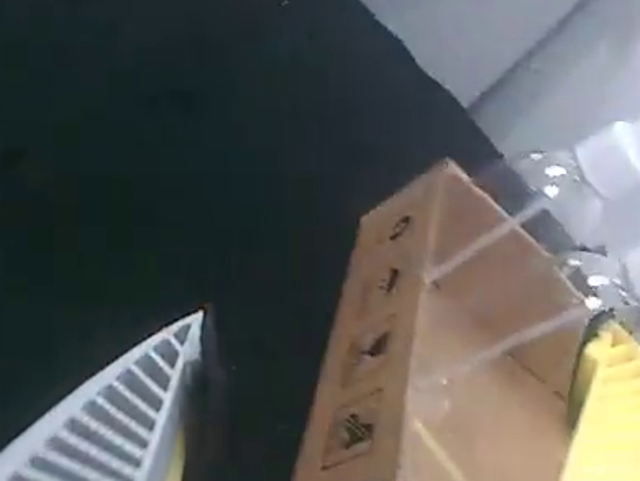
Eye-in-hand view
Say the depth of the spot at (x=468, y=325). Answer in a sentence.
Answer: Its depth is about 33.5 cm.
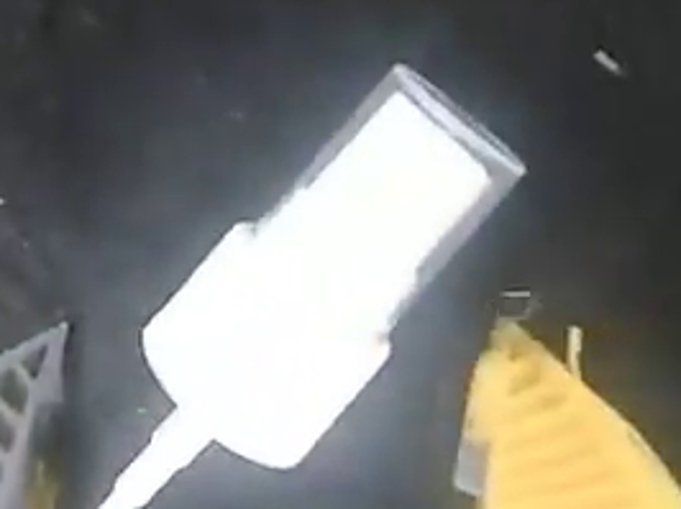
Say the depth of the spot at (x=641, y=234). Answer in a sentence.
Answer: Its depth is about 14.3 cm.
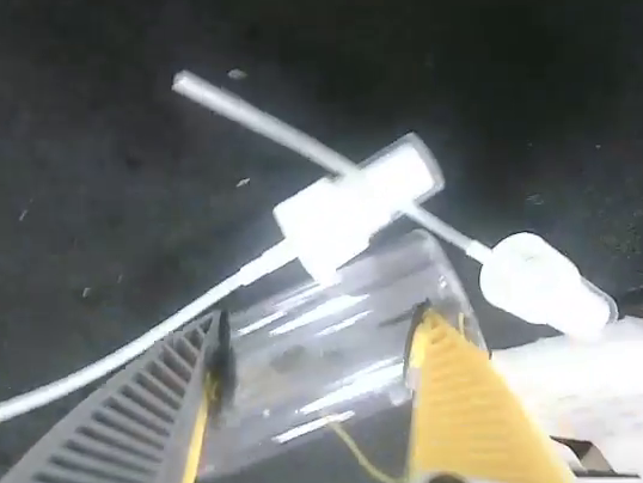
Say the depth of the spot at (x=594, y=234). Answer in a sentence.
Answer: Its depth is about 17.7 cm.
